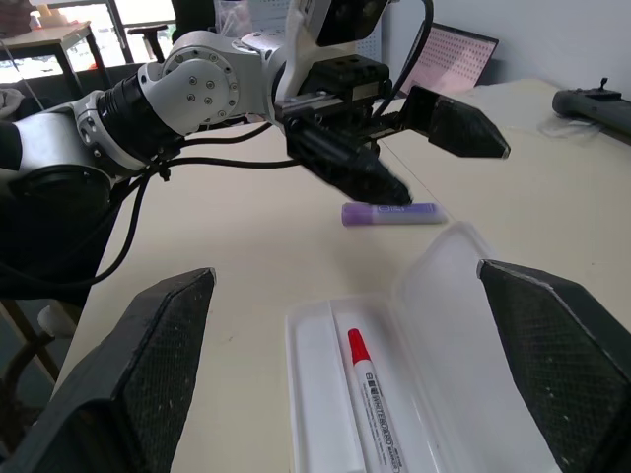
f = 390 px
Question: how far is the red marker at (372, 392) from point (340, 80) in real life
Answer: ~20.4 centimetres

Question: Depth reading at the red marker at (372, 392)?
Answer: ~26.8 centimetres

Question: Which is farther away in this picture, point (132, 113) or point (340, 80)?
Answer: point (132, 113)

